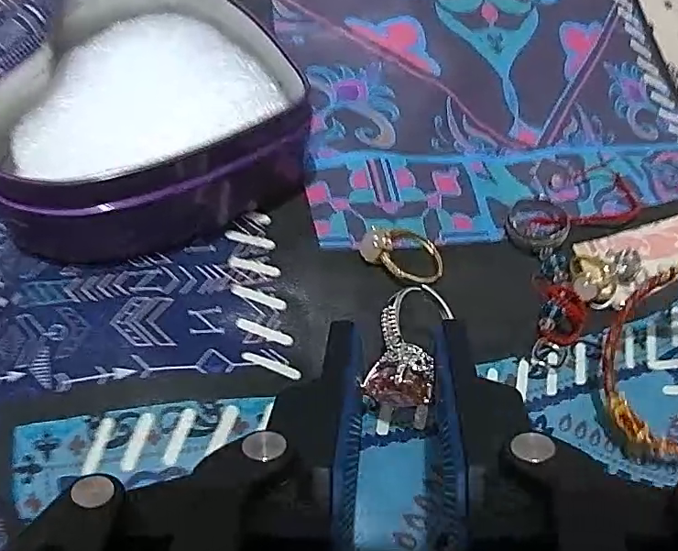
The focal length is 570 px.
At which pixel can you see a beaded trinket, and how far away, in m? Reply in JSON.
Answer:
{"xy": [581, 292], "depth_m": 0.165}

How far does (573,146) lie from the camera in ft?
0.68

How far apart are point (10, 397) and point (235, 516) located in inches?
3.57

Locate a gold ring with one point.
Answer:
(408, 255)

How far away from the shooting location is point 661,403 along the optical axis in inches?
5.66

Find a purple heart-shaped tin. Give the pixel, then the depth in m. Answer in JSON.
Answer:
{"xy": [142, 128], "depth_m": 0.150}

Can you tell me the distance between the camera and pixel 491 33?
21.7 centimetres

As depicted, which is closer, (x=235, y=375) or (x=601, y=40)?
(x=235, y=375)

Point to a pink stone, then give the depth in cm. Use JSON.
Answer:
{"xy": [399, 374], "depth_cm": 13.7}

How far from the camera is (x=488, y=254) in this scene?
0.565ft

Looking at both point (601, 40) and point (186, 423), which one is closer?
point (186, 423)

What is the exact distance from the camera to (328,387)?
3.92 inches

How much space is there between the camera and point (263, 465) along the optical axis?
0.08 m

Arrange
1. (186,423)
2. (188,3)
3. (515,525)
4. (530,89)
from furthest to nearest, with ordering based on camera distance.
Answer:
1. (530,89)
2. (188,3)
3. (186,423)
4. (515,525)

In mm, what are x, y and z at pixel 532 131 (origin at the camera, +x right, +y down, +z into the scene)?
(76, -56, 208)

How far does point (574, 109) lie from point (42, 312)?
214 mm

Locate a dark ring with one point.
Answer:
[534,221]

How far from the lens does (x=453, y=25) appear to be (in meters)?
0.21

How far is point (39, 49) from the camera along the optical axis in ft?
0.49

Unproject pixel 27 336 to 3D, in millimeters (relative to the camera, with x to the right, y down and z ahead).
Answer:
(-84, 19, 136)

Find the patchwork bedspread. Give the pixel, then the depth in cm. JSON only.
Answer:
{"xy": [471, 2], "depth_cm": 21.7}

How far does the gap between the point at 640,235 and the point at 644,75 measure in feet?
0.34

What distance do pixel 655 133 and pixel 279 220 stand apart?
6.89 inches
